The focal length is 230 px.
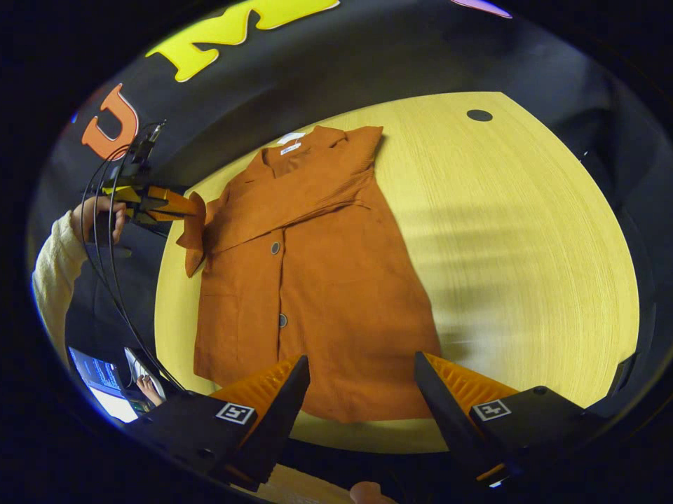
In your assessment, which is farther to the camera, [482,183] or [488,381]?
[482,183]

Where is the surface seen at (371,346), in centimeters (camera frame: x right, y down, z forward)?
(4.0, 13.0, 24.8)

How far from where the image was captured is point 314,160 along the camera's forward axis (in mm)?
417

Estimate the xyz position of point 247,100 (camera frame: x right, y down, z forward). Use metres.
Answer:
(-0.211, -0.381, 0.367)

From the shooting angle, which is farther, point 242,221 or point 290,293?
point 242,221

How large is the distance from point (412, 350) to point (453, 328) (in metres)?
0.06

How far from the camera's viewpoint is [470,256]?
0.24 m

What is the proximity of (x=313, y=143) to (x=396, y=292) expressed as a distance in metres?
0.39

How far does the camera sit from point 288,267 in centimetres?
34.4

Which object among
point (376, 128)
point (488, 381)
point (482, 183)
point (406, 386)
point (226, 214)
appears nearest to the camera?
point (488, 381)

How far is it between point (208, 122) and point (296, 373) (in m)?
0.60

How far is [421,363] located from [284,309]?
23.5 centimetres

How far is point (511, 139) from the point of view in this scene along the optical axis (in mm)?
270

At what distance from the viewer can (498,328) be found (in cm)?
19.6

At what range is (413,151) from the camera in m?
0.34

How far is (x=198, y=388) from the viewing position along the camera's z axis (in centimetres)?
35.8

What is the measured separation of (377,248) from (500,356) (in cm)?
22.3

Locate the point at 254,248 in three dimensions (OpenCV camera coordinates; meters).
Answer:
(-0.150, -0.008, 0.391)

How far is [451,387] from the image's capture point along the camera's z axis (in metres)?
0.08

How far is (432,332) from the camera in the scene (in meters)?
0.23

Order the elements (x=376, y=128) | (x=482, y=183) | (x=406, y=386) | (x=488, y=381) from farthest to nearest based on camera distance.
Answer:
1. (x=376, y=128)
2. (x=482, y=183)
3. (x=406, y=386)
4. (x=488, y=381)

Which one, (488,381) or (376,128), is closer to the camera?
(488,381)

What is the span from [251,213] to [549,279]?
1.691ft
